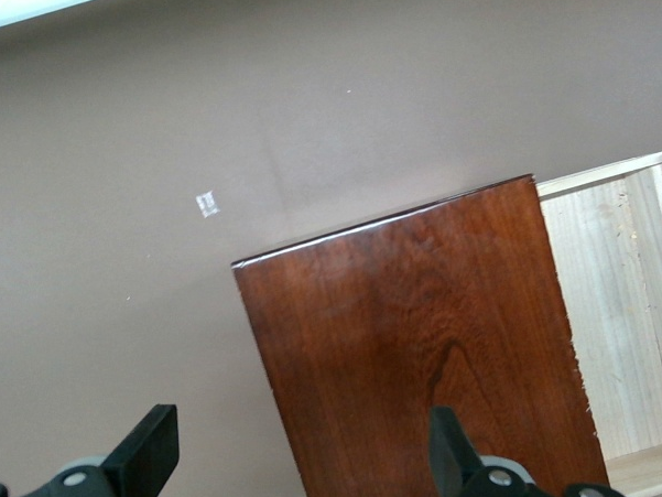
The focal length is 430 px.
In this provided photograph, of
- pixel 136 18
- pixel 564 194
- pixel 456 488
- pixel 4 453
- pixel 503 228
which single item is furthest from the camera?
pixel 4 453

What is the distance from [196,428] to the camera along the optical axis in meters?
0.572

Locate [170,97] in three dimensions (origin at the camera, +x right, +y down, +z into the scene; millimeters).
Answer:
(-204, -191, 543)

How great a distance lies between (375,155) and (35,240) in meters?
0.457

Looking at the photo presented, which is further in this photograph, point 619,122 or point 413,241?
point 619,122

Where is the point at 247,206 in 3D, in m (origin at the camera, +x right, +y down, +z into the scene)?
(-0.108, -0.054, 0.553)

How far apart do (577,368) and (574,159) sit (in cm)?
30.9

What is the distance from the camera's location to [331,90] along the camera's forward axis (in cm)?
54.3

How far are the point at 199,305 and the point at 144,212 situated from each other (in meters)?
0.141

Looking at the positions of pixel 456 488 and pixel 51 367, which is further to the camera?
pixel 51 367

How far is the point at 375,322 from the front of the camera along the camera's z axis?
1.154 ft

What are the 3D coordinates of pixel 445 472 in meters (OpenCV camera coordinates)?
(0.034, 0.067, 0.125)

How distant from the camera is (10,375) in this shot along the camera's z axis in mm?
568

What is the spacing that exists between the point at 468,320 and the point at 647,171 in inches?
9.58

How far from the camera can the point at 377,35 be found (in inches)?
21.21

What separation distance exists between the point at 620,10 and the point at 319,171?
426mm

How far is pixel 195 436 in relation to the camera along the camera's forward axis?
0.572 meters

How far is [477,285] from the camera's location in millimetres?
349

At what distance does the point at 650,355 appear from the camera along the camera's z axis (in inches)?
17.76

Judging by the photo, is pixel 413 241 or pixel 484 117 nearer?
pixel 413 241

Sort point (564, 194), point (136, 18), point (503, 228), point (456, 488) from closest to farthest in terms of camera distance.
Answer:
point (456, 488) < point (503, 228) < point (564, 194) < point (136, 18)

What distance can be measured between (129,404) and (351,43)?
0.557 metres

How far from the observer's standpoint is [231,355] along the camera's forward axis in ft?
1.856
